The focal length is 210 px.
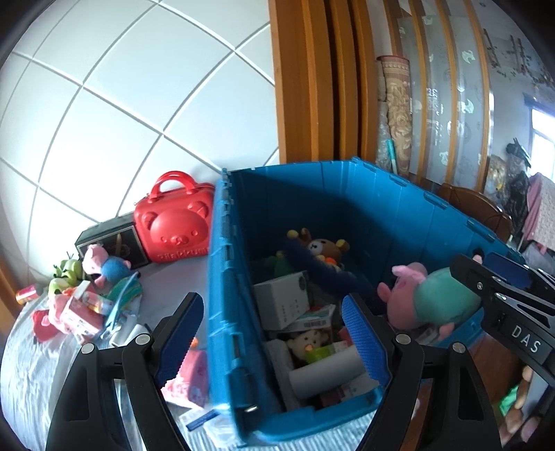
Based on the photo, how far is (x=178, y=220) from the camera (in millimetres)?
610

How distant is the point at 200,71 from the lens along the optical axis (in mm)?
575

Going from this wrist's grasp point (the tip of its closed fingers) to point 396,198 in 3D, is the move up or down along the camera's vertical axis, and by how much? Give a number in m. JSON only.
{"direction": "up", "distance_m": 0.125}

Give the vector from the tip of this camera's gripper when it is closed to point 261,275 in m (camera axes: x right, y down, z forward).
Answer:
(-0.032, 0.064, 0.408)

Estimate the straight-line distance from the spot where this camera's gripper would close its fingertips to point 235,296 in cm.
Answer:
5.5

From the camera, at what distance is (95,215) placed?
2.054 ft

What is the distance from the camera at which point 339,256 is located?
1.905 feet

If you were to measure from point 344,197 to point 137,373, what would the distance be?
680mm

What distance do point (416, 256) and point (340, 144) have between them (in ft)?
2.07

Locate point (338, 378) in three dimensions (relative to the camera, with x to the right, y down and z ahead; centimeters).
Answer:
(8.2, 18.1, 22.2)

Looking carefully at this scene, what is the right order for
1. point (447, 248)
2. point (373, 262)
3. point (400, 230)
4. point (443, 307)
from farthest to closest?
1. point (373, 262)
2. point (400, 230)
3. point (447, 248)
4. point (443, 307)

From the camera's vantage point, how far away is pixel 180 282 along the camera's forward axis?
62.1 centimetres

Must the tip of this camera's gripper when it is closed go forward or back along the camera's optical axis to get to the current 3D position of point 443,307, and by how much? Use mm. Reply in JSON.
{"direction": "forward", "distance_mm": 63}

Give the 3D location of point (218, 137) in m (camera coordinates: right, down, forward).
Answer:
(-0.210, -0.379, 0.736)

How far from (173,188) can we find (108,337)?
20.70 inches

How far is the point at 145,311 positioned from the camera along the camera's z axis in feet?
1.68

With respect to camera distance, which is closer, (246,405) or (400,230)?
(246,405)

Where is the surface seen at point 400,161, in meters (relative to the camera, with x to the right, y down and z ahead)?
(0.701, -0.419, 0.987)

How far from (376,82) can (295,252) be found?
0.90m

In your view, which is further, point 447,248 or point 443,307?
point 447,248

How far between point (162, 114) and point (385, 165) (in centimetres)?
104.9

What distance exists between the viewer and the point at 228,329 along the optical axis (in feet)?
0.45

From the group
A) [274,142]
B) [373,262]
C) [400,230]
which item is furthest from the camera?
[274,142]

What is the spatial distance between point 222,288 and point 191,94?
756mm

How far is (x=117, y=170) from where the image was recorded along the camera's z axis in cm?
60.7

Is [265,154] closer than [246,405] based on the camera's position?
No

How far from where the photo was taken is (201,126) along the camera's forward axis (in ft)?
2.25
